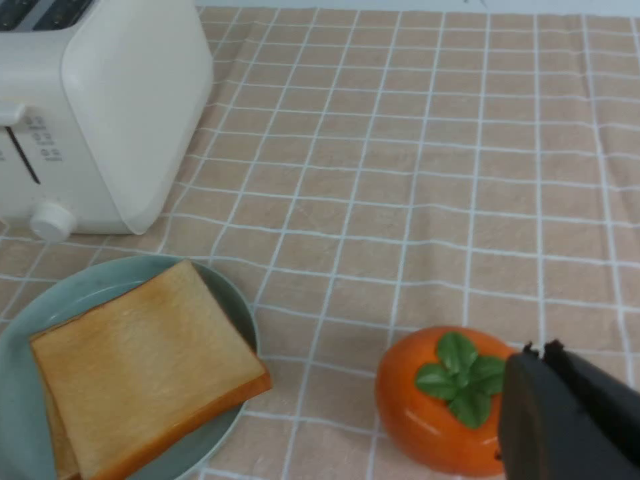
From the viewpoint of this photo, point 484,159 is 51 cm away.
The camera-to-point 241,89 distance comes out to 62 cm.
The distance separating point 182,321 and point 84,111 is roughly 15 cm.
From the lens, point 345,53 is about 64 cm away.
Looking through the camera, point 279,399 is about 37 cm away.
